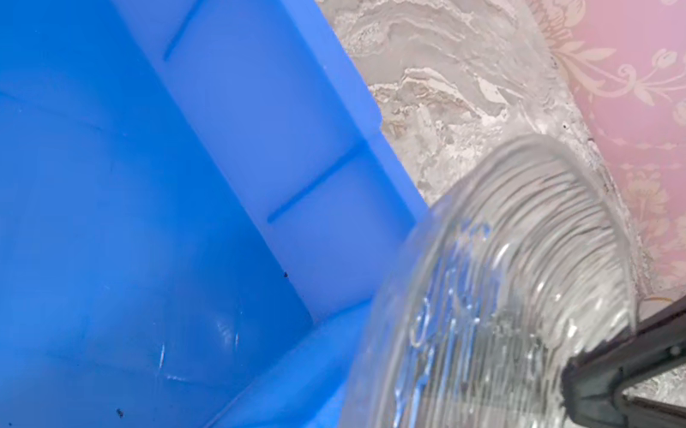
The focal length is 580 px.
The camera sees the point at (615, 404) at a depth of 0.18 m.
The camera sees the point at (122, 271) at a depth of 0.26 m.
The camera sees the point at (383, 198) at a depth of 0.26 m.
